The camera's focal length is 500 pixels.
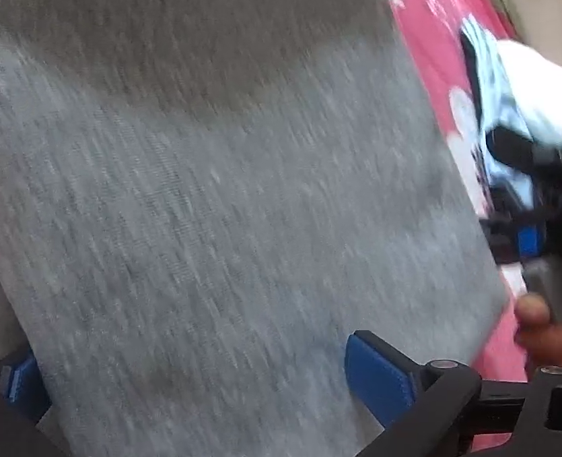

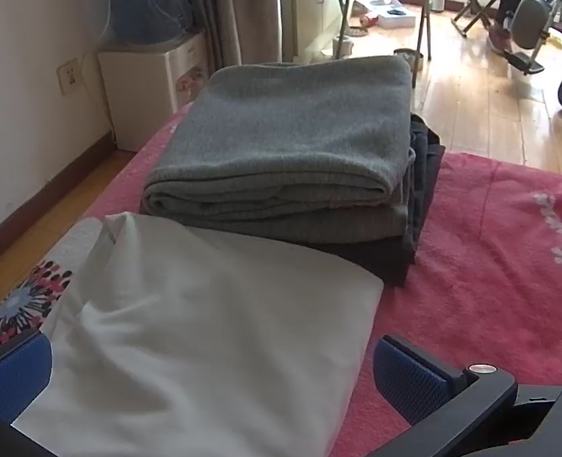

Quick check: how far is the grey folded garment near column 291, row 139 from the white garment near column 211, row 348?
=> 185 mm
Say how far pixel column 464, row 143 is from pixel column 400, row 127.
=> 1320 mm
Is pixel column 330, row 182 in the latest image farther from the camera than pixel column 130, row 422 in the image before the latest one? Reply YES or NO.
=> YES
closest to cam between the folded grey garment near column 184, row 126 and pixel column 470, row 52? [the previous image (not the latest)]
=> the folded grey garment near column 184, row 126
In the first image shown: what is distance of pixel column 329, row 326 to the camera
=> 159 mm
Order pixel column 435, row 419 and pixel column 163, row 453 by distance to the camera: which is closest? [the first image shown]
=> pixel column 435, row 419
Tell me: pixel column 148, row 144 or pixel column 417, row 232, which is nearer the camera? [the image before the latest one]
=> pixel column 148, row 144
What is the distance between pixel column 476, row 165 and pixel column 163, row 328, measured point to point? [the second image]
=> 412 mm
